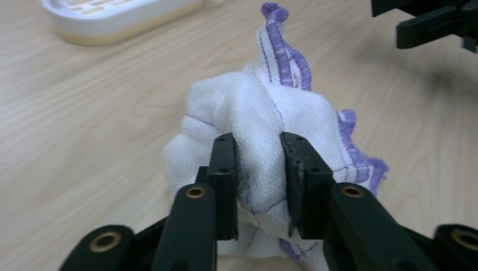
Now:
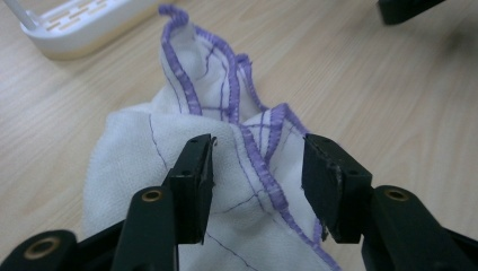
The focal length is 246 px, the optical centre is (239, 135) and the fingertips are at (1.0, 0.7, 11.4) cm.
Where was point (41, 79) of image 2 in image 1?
[56, 60]
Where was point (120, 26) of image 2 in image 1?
[147, 22]
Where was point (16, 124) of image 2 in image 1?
[25, 104]
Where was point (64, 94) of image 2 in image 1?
[86, 78]
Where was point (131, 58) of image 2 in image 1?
[158, 54]
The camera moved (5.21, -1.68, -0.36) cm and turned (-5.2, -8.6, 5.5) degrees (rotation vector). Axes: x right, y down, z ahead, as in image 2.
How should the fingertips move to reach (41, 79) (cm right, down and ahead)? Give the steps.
In image 1: (56, 60)
Lens distortion: small
With the camera's turn undone = (56, 60) rotated by (5.2, 8.6, -5.5) degrees = (97, 59)
Parallax in x = 97 - 41 = 56 px
Pixels from centre = 97 - 239 = -142 px
Depth = (focal length × move right - pixels from centre × move ahead) / parallax = (246 × 5.21 - (-142) × (-0.36)) / 56 = (1281.66 - 51.12) / 56 = 1230.54 / 56 = 22.0 cm
Right of the camera ≈ -18.0 cm
Down from the camera ≈ -5.1 cm
Offset = (right, down, depth) - fingertips = (-18.0, -5.1, 22.0) - (1.0, 0.7, 11.4) = (-19.0, -5.8, 10.6) cm
Would closing now pinch that exact spot? no
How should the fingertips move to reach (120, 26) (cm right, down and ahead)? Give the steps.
In image 1: (147, 22)
Lens distortion: small
With the camera's turn undone = (147, 22) rotated by (5.2, 8.6, -5.5) degrees = (173, 8)
Parallax in x = 173 - 120 = 53 px
Pixels from centre = 173 - 239 = -66 px
Depth = (focal length × move right - pixels from centre × move ahead) / parallax = (246 × 5.21 - (-66) × (-0.36)) / 53 = (1281.66 - 23.76) / 53 = 1257.9 / 53 = 23.7 cm
Right of the camera ≈ -11.7 cm
Down from the camera ≈ -10.7 cm
Offset = (right, down, depth) - fingertips = (-11.7, -10.7, 23.7) - (1.0, 0.7, 11.4) = (-12.7, -11.4, 12.3) cm
Would closing now pinch that exact spot? no
